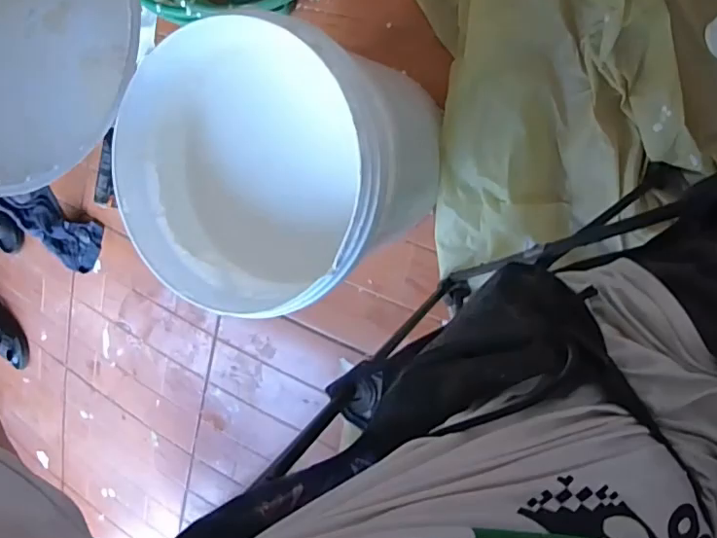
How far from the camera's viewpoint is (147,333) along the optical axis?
1.153 m

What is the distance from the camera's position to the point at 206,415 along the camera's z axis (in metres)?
1.118

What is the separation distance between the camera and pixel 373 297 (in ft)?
3.074

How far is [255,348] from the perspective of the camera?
1.051 meters

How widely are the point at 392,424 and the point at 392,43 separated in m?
0.643

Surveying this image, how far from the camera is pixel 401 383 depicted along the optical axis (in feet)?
1.335

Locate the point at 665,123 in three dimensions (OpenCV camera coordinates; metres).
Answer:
(0.399, -0.173, 0.681)

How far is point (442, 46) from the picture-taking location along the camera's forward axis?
819 mm

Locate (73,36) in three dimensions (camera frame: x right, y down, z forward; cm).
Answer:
(-28.4, -22.3, 51.1)

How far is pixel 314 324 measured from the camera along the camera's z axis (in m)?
0.989

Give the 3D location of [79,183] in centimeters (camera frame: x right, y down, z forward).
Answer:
(-59.1, -16.8, 116.3)

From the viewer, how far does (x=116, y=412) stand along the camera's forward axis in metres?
1.222

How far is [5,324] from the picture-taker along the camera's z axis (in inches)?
51.78
